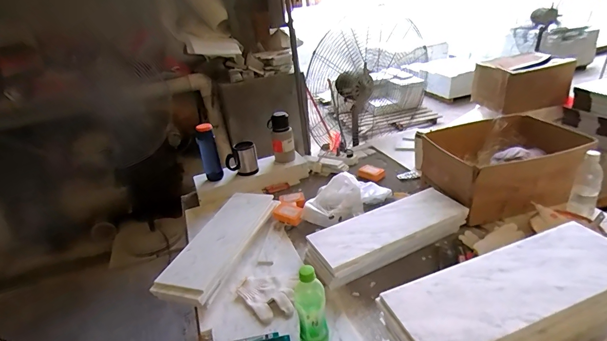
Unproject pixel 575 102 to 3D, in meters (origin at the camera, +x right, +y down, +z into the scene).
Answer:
(1.629, -0.407, 2.124)

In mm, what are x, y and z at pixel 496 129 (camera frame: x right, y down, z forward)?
(683, -146, 1257)

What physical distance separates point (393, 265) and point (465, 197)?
292 mm

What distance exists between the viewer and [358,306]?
33.49 inches

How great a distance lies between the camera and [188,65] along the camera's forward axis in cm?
241.8

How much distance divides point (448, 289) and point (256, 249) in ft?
2.001

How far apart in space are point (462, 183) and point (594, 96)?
1.533m

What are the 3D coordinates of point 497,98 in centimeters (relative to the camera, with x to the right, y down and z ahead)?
(115.3, -43.0, 210.7)

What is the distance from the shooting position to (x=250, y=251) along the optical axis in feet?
3.545

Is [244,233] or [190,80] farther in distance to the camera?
[190,80]

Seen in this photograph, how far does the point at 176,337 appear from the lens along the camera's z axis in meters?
1.763

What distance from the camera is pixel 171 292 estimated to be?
2.940 ft

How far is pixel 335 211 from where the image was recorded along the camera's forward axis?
1.150 meters

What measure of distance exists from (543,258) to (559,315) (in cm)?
11.6

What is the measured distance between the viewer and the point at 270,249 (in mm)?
1043

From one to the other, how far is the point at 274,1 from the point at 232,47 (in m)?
0.464

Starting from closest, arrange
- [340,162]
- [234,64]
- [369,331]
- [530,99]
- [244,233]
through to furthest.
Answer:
[369,331], [244,233], [340,162], [530,99], [234,64]

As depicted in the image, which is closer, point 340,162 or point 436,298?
point 436,298

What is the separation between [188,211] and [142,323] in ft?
3.185

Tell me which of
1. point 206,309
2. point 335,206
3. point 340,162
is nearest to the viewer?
point 206,309

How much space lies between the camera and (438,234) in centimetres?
100.5

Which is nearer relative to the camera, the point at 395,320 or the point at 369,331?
the point at 395,320

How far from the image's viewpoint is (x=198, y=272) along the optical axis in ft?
3.034
